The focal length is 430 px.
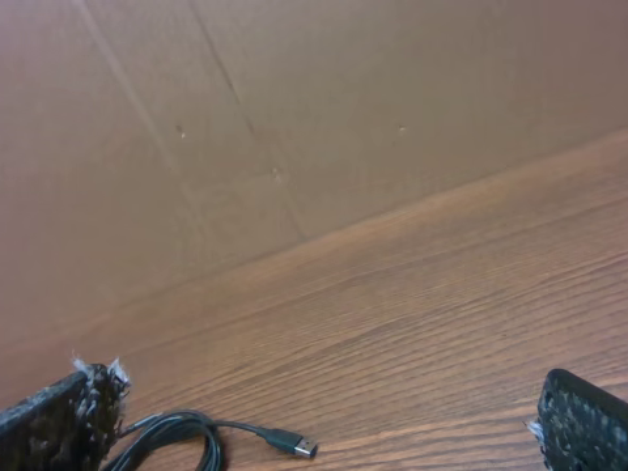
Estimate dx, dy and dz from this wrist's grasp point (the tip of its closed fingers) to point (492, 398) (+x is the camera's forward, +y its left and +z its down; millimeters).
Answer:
(192, -119, 78)

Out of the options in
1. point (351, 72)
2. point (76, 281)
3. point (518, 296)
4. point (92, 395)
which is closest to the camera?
point (92, 395)

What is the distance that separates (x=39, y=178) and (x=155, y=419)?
45.5 centimetres

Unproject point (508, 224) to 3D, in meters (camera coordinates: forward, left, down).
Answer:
(0.461, -0.217, -0.012)

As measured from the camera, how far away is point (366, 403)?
33.3 centimetres

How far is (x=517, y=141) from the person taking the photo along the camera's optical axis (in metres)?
0.567

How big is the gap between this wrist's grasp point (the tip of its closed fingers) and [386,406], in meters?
0.252

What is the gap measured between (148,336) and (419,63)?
1.725 ft

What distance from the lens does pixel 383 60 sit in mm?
544

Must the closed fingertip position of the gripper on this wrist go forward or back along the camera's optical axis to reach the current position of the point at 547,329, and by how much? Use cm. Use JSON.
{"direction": "forward", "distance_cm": 22.1}

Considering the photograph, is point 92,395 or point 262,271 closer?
point 92,395

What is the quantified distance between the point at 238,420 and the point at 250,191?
353mm

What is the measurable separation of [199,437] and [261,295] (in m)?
0.218

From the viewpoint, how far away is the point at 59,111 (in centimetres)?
62.8

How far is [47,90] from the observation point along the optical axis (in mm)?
616

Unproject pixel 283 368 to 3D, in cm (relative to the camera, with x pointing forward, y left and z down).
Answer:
(41.9, 2.9, 13.0)

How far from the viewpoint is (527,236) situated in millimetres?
428

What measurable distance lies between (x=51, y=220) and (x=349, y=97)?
52.4 cm

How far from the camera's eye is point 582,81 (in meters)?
0.525

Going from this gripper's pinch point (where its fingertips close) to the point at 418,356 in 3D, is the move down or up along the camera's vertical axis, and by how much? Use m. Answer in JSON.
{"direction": "down", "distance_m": 0.067}

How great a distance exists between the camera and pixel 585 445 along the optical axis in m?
0.078

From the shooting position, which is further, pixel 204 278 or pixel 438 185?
pixel 204 278

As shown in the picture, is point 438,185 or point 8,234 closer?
point 438,185

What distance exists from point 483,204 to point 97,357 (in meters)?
0.576

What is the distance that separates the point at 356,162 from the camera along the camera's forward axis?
607 mm

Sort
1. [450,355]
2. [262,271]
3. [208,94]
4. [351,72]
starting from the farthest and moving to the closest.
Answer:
[262,271], [208,94], [351,72], [450,355]

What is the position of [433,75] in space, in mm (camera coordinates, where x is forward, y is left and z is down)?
(544, -157, -209)
